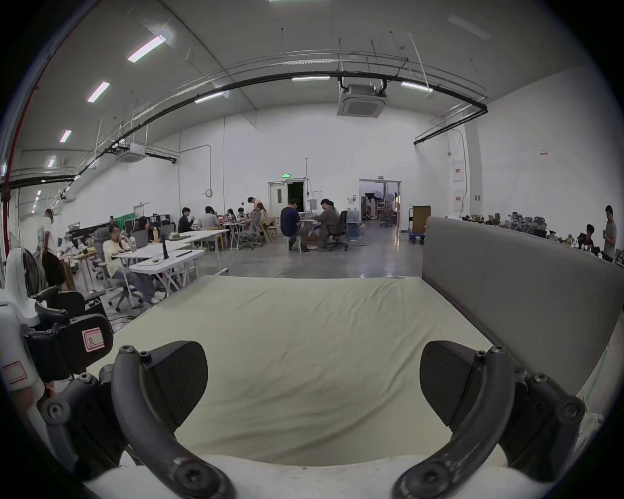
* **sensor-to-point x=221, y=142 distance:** 659 cm
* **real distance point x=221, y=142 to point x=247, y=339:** 837 cm
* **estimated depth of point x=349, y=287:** 133 cm
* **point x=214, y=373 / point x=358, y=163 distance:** 732 cm
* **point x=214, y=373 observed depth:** 57 cm
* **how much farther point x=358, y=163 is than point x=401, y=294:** 534 cm
